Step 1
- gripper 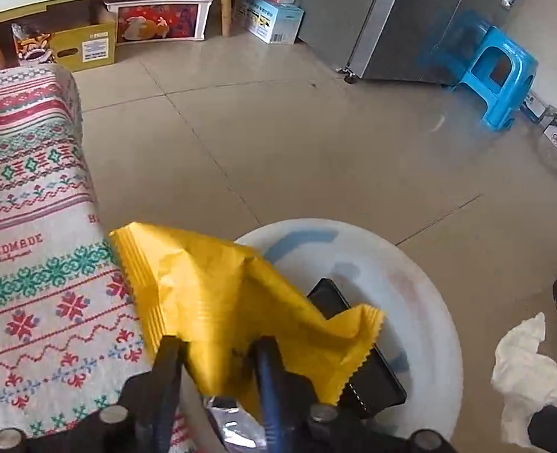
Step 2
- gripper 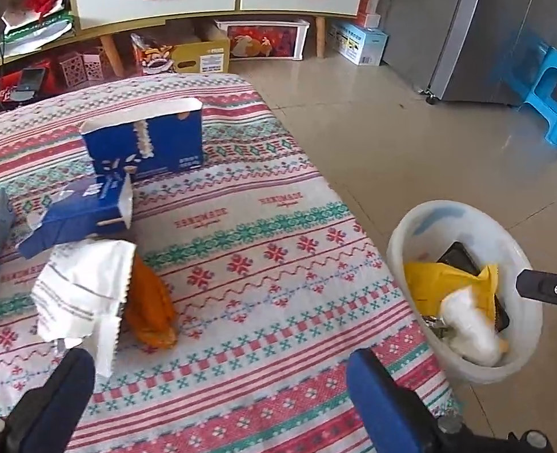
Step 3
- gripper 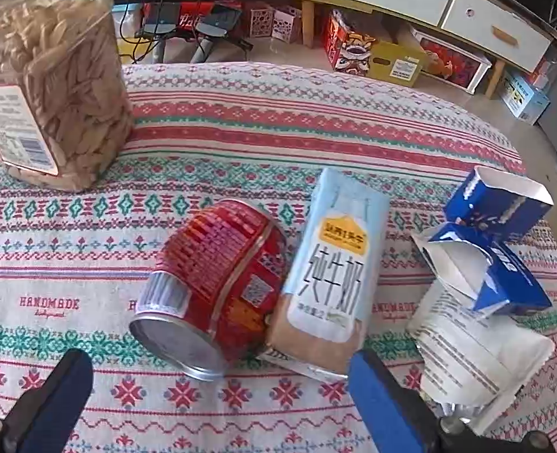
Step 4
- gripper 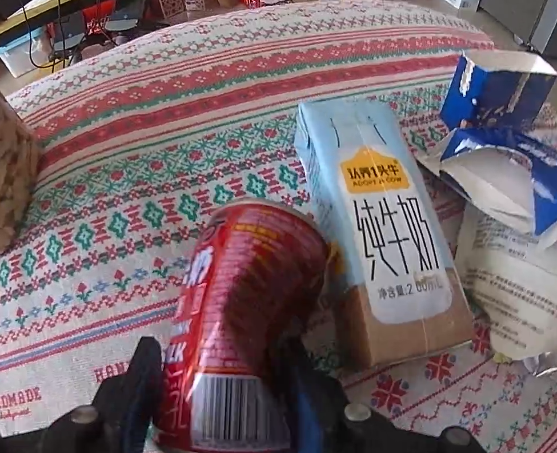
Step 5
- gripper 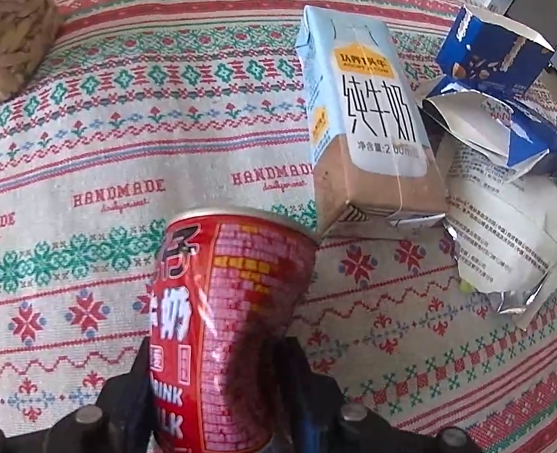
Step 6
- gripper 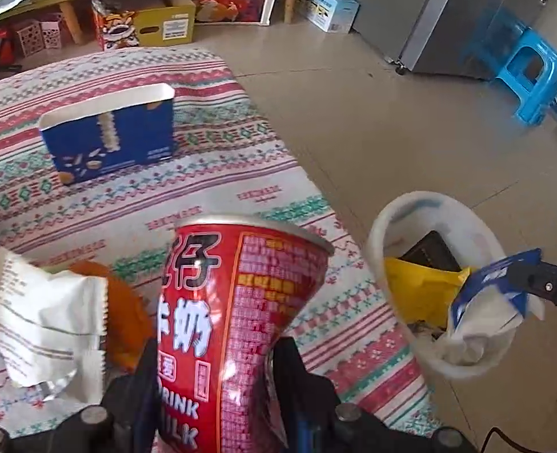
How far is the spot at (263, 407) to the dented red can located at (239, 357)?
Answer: 1.6 cm
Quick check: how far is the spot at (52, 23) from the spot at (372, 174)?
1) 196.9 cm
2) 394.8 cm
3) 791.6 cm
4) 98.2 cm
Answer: 4)
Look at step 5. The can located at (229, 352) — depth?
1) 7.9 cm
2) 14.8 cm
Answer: 1)
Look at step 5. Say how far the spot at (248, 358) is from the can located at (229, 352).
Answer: 0.6 cm
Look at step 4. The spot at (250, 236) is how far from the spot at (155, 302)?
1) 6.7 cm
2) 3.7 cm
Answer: 1)
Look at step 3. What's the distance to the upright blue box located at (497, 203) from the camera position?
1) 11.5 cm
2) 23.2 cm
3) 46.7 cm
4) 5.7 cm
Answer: 2)
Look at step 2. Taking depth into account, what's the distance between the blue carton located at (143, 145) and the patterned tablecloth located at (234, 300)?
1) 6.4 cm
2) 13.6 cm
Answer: 2)
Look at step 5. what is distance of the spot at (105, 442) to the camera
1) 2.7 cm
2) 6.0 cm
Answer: 2)
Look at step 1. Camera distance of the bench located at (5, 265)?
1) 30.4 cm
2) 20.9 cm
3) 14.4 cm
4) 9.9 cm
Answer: 3)
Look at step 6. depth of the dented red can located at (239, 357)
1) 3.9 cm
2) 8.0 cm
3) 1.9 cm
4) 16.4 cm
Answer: 2)
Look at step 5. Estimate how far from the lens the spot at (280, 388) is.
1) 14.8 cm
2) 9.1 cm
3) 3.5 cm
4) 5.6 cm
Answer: 2)
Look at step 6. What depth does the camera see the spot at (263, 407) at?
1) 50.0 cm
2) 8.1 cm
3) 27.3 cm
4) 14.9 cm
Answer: 2)
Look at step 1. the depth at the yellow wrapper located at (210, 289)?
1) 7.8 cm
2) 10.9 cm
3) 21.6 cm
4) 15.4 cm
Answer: 2)
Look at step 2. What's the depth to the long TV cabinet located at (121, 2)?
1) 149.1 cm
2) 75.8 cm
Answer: 2)
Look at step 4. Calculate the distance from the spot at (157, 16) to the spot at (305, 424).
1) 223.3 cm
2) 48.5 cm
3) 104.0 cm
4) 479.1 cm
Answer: 3)
